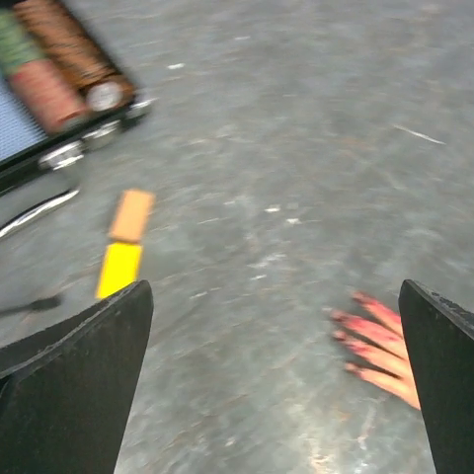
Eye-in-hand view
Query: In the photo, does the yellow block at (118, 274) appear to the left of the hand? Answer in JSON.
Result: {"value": true}
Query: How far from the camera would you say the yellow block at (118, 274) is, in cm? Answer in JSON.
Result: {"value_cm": 37.9}
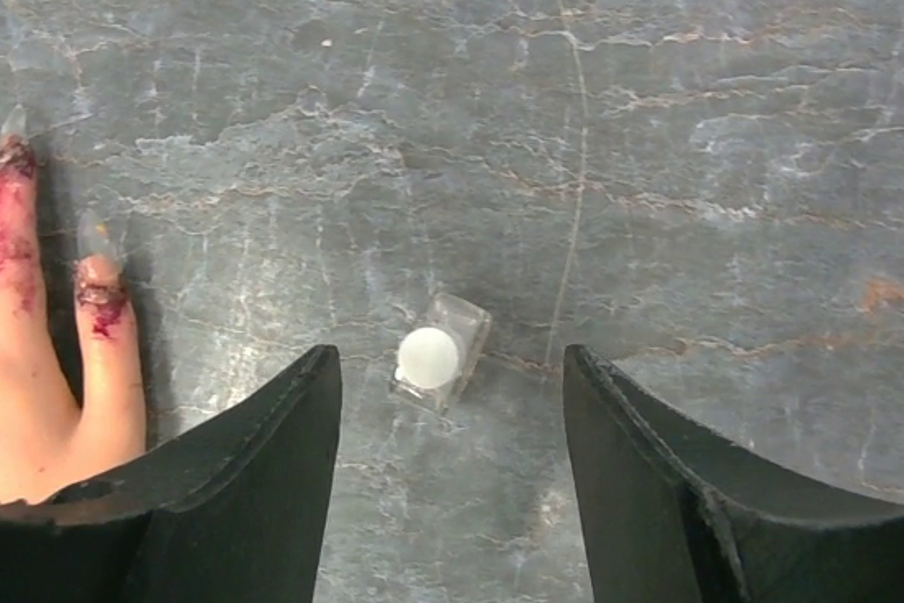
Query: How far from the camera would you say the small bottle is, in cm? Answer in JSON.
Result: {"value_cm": 17.7}
